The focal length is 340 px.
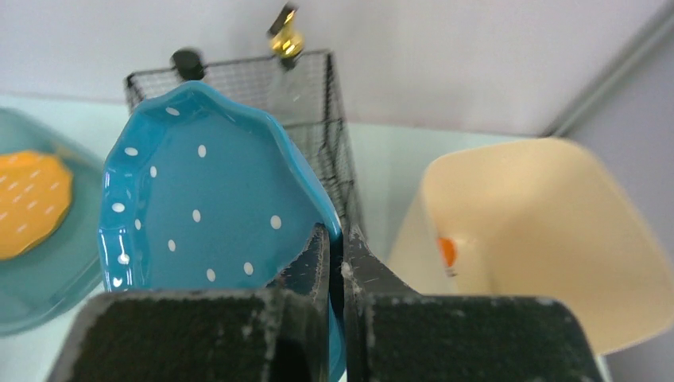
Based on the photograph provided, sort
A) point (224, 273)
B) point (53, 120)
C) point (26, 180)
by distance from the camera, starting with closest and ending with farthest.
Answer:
point (224, 273) → point (26, 180) → point (53, 120)

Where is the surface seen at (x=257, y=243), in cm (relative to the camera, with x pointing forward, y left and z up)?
(17.8, 4.3, -2.7)

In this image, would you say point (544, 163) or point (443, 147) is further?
point (443, 147)

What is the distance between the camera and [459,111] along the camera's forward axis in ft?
2.206

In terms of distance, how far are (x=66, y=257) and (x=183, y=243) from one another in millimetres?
464

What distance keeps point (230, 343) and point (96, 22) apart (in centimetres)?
67.3

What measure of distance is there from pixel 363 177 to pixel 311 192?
505 mm

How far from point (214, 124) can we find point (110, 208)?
0.105 meters

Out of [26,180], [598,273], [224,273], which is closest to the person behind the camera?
[224,273]

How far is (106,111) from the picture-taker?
66.7 cm

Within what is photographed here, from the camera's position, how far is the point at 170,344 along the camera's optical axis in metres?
0.032

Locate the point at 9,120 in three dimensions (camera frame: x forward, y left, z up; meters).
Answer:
(0.548, 0.534, 0.116)

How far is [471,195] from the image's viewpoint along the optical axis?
442 millimetres

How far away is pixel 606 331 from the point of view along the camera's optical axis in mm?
313

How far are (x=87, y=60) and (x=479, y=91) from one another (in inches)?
27.49

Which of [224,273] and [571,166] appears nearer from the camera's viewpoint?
[224,273]

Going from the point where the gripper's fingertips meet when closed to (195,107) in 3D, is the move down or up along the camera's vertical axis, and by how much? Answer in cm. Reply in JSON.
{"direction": "up", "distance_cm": 6.3}

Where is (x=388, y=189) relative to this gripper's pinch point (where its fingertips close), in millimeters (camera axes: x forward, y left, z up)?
(482, -90, 22)

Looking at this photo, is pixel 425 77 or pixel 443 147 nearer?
pixel 425 77

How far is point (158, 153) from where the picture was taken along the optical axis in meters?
0.214

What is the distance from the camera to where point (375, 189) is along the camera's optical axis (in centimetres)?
62.9

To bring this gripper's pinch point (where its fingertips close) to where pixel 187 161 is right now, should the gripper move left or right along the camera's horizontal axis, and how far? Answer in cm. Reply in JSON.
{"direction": "left", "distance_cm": 8.9}

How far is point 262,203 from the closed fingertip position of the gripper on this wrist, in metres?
0.046

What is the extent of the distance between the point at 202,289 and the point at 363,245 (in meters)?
0.128

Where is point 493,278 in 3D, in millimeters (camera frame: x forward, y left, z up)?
(550, -248, -140)

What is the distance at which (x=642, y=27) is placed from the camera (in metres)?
0.501

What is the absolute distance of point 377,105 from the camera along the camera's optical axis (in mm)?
664
